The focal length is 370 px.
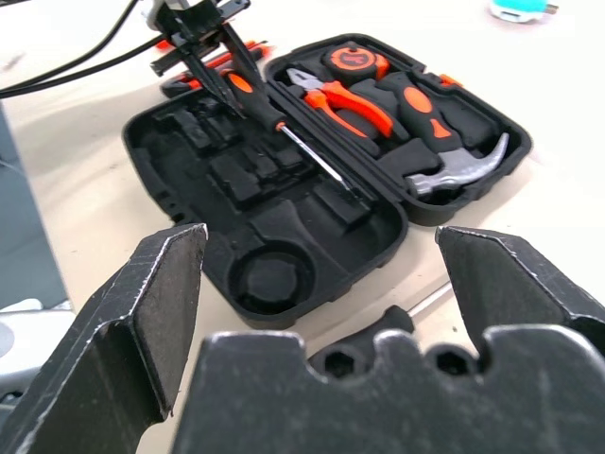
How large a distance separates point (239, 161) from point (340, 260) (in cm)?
12.1

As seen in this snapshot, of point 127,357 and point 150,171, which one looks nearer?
point 127,357

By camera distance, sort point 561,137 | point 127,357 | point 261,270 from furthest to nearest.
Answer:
point 561,137, point 261,270, point 127,357

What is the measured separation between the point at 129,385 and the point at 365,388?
0.040 meters

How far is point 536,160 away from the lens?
0.336 meters

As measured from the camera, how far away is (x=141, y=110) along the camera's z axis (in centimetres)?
38.9

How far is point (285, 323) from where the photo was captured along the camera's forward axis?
0.230 m

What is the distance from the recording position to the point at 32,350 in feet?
1.330

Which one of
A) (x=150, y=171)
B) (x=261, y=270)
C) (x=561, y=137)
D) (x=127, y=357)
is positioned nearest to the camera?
(x=127, y=357)

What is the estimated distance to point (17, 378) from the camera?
14.89 inches

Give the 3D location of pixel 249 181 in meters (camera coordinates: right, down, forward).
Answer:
(-0.040, -0.034, 0.296)

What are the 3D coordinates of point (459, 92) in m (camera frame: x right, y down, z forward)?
(0.148, -0.122, 0.351)

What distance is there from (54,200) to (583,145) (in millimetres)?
473

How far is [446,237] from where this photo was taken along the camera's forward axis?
101mm

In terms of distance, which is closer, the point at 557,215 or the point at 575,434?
the point at 575,434

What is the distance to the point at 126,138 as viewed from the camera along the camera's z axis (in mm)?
319

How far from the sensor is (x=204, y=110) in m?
0.359

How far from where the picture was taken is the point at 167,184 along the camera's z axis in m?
0.297

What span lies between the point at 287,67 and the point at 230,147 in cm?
12.1

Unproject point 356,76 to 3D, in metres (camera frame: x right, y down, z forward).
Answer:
(0.056, -0.147, 0.378)

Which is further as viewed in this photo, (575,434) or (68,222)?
(68,222)

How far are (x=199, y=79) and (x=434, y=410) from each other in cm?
32.3

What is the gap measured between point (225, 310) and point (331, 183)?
12.5cm
